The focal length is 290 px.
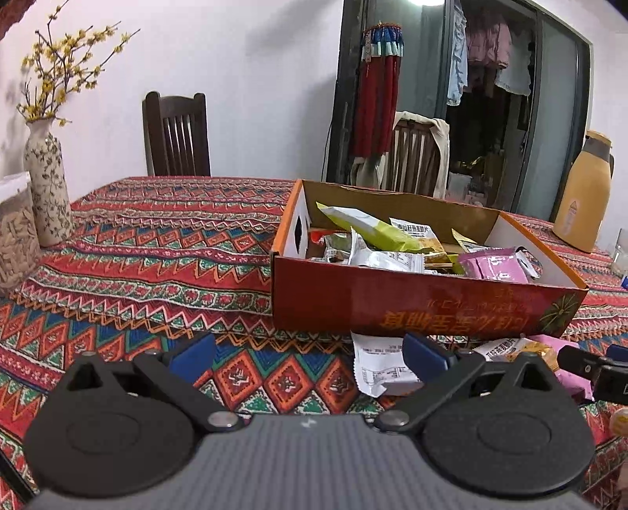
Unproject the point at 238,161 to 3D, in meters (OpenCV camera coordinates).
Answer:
(-0.450, -0.628, 1.723)

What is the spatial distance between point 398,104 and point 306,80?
67.6cm

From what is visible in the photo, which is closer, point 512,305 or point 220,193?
point 512,305

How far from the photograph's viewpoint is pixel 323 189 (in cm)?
39.9

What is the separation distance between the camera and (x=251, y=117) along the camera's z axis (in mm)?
1677

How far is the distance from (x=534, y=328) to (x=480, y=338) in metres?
0.068

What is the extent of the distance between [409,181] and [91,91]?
5.169 ft

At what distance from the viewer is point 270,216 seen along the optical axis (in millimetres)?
454

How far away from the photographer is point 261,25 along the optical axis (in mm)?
1373

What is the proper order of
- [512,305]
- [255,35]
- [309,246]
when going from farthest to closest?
[255,35]
[309,246]
[512,305]

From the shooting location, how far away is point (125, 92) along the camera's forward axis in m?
0.545

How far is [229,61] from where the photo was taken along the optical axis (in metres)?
1.243

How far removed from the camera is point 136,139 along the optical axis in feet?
2.171

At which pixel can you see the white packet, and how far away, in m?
(379, 365), 0.202 m

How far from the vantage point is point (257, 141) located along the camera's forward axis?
1759 mm

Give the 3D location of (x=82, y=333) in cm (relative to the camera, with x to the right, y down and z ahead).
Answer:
(-20.0, 6.3, 19.5)

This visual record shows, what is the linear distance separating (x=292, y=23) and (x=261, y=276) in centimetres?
185.5

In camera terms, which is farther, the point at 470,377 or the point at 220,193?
the point at 220,193
